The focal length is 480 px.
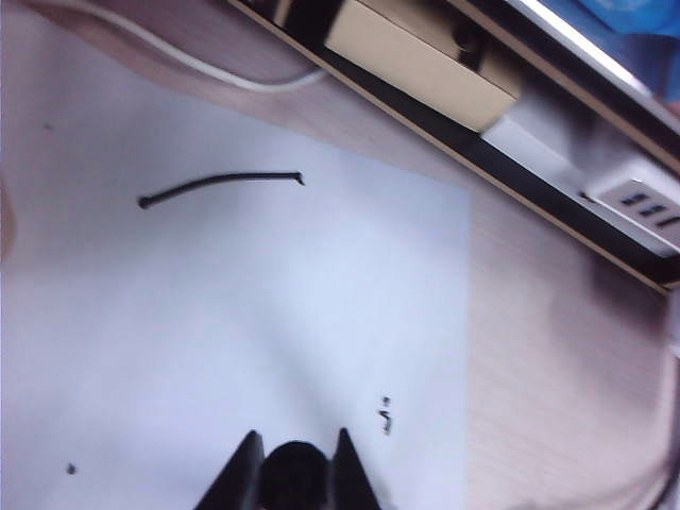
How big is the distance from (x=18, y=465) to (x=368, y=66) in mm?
217

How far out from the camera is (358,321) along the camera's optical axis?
240 mm

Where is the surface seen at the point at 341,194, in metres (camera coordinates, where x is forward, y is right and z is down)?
(0.258, -0.002, -0.031)

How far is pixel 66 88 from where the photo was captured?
0.221 meters

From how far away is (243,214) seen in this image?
23.5cm

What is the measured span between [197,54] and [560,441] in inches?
11.06

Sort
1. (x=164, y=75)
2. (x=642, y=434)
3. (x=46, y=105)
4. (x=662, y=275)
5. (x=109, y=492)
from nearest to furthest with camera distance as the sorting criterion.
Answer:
(x=109, y=492) → (x=46, y=105) → (x=164, y=75) → (x=662, y=275) → (x=642, y=434)

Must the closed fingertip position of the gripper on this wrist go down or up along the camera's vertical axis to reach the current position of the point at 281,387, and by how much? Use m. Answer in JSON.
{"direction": "down", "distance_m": 0.023}

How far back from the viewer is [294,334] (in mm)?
227

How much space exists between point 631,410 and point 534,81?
0.652 feet

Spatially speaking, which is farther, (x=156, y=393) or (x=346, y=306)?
(x=346, y=306)

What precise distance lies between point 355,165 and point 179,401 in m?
0.148

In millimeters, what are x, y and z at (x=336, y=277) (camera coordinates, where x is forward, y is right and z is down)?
(243, -5, 12)

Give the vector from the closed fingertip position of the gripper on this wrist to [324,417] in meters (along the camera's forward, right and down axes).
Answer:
(0.125, -0.001, 0.037)

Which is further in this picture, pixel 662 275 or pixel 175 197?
pixel 662 275

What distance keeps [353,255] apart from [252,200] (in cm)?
5.8

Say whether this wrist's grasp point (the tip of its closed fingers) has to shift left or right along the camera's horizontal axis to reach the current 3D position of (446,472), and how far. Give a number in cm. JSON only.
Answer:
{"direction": "right", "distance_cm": 5.7}

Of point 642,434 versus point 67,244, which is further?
point 642,434

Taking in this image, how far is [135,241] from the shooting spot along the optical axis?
0.697 feet

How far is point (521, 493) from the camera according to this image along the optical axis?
0.802 ft

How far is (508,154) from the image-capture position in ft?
0.826

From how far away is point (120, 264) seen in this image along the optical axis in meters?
0.208

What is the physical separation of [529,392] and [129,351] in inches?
8.00

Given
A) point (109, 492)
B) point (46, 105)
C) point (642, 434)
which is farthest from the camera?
point (642, 434)

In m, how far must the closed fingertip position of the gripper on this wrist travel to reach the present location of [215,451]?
0.122

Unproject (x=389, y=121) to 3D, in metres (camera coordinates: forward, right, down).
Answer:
(0.285, 0.025, -0.078)

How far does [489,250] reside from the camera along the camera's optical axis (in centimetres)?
28.4
